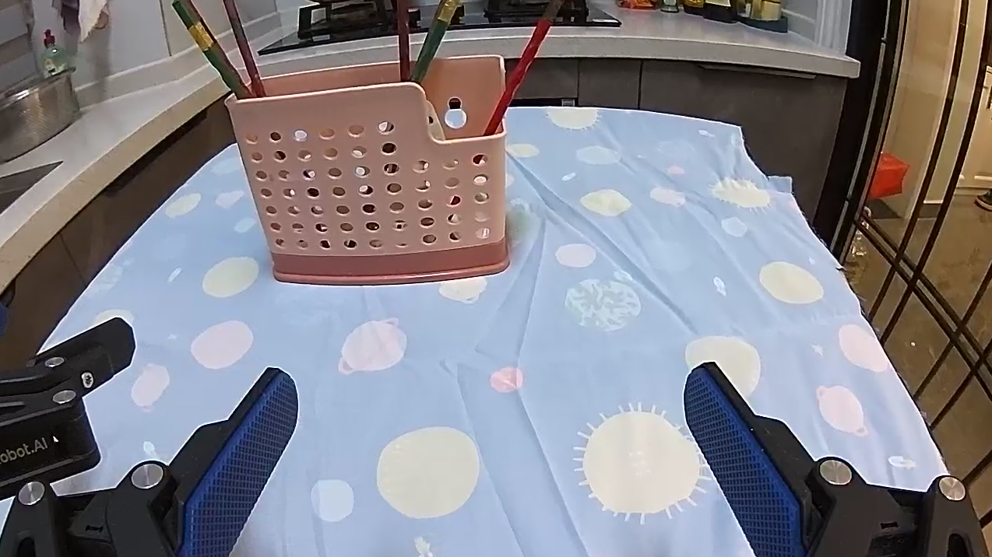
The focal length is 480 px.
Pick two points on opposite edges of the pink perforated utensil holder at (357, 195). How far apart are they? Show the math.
True size ≈ 15.9 cm
Edge pixels: (363, 65), (380, 283)
Apparent size = √((380 - 363)² + (283 - 65)²) = 219 px
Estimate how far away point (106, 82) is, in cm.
78.2
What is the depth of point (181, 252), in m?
0.383
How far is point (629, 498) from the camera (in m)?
0.201
